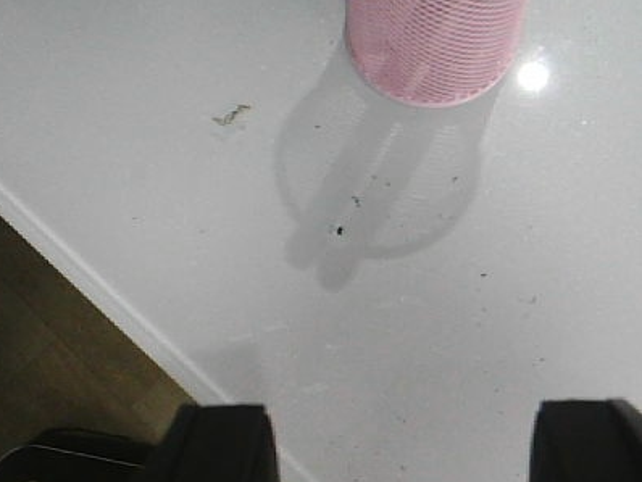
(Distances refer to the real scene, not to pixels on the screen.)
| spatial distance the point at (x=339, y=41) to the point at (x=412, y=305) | 13.6 centimeters |
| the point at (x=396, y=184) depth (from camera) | 35.6 centimeters |
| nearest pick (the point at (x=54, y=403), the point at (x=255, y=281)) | the point at (x=255, y=281) |
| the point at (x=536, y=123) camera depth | 36.2 centimeters |
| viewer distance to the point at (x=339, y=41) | 38.4 centimeters |
